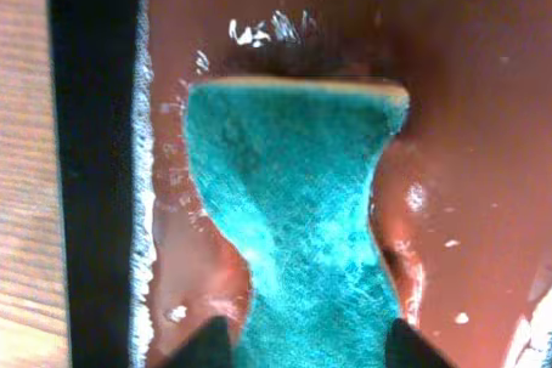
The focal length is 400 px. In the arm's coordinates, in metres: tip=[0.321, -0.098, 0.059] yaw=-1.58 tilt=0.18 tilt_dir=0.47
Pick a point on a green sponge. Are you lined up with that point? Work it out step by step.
Green sponge: pixel (293, 247)
Going straight down, the gripper lands at: (313, 278)
Gap right in the image ≈ -0.006 m
Gap up in the image ≈ 0.010 m
Image right, in the arm's axes = (cos(yaw), sin(yaw)) = (cos(-1.58), sin(-1.58)) = (-0.009, -1.000)
Image up, in the arm's axes = (-sin(yaw), cos(yaw)) = (1.000, -0.009)
Move = gap right × image right + gap up × image up = -0.006 × (-0.009, -1.000) + 0.010 × (1.000, -0.009) = (0.010, 0.006) m
Target = tip + move = (0.321, -0.098) + (0.010, 0.006) = (0.331, -0.092) m
Distance to move = √(0.010² + 0.006²) = 0.012 m
Lined up (within 0.02 m)? 0.012 < 0.02, so yes
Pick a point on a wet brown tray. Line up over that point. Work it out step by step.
Wet brown tray: pixel (500, 162)
Going straight down, the gripper lands at: (313, 278)
Gap right in the image ≈ 0.063 m
Gap up in the image ≈ 0.033 m
Image right, in the arm's axes = (cos(yaw), sin(yaw)) = (cos(-1.58), sin(-1.58)) = (-0.009, -1.000)
Image up, in the arm's axes = (-sin(yaw), cos(yaw)) = (1.000, -0.009)
Move = gap right × image right + gap up × image up = 0.063 × (-0.009, -1.000) + 0.033 × (1.000, -0.009) = (0.032, -0.063) m
Target = tip + move = (0.321, -0.098) + (0.032, -0.063) = (0.353, -0.161) m
Distance to move = √(0.032² + (-0.063)²) = 0.071 m
Lined up to begin with (within 0.02 m)? 0.071 ≥ 0.02, so no
